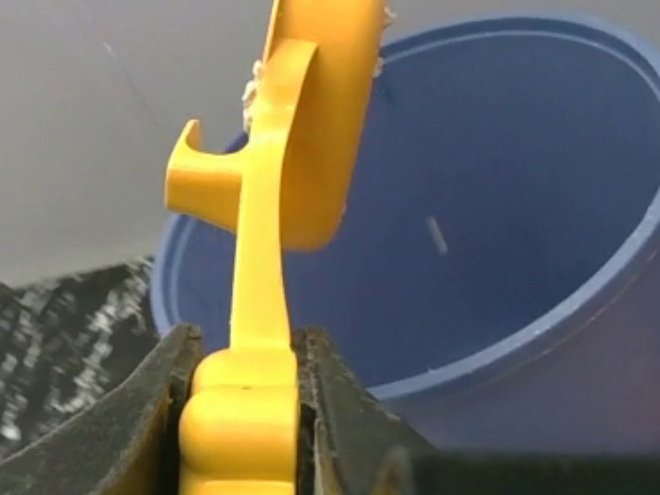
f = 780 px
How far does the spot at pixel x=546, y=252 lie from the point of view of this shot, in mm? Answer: 459 mm
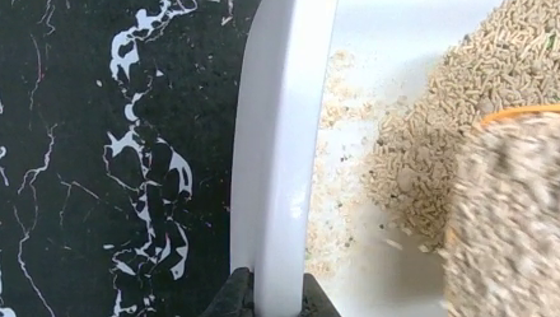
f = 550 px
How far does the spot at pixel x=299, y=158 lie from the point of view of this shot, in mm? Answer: 110 mm
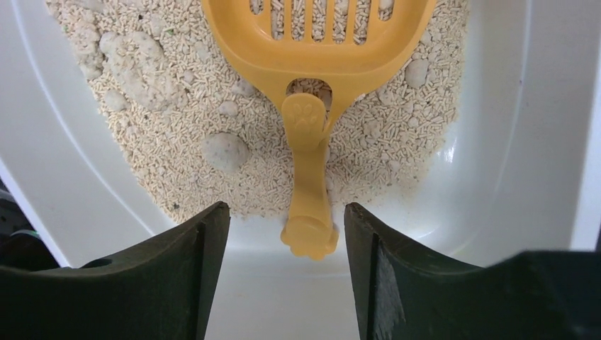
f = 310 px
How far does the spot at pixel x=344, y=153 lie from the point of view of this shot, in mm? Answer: 196 mm
